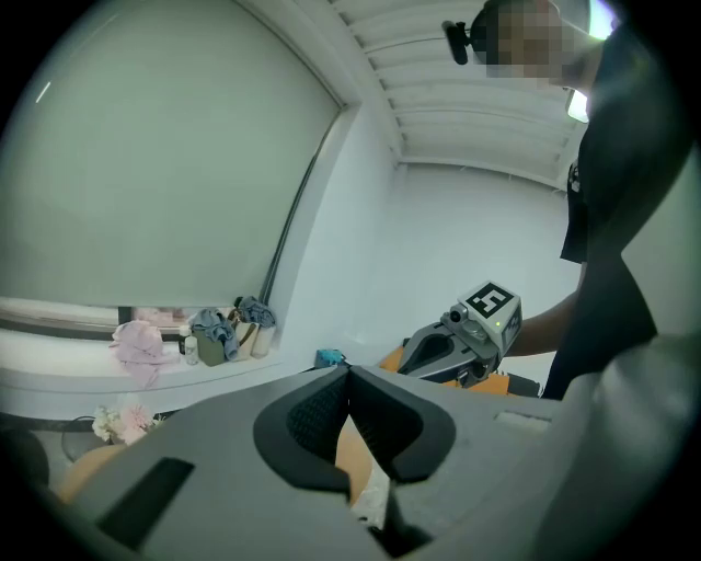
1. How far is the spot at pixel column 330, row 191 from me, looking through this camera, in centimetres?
115
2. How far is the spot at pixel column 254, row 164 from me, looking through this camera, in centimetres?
88
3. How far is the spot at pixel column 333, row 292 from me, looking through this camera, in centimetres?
153
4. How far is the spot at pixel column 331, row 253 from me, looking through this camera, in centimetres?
136
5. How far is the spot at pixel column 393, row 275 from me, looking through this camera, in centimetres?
189
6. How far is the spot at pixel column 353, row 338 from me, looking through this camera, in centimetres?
201
